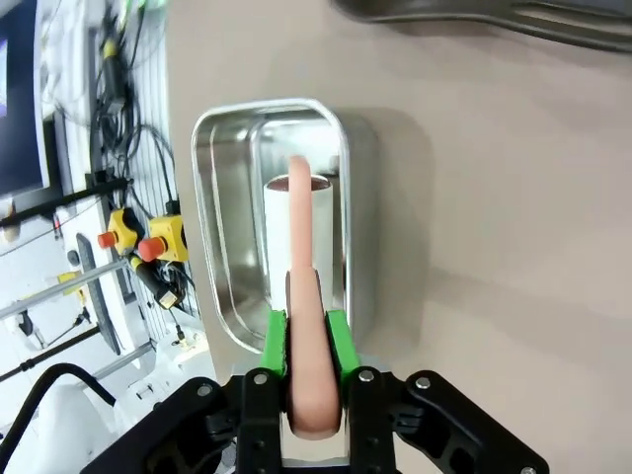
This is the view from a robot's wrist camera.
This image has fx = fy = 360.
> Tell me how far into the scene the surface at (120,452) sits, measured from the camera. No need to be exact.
Somewhere near 7 cm.
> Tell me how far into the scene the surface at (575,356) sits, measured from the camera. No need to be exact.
Somewhere near 18 cm.
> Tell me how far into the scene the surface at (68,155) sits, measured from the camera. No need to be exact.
Somewhere near 86 cm.
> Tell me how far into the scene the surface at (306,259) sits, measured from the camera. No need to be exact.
Somewhere near 18 cm.
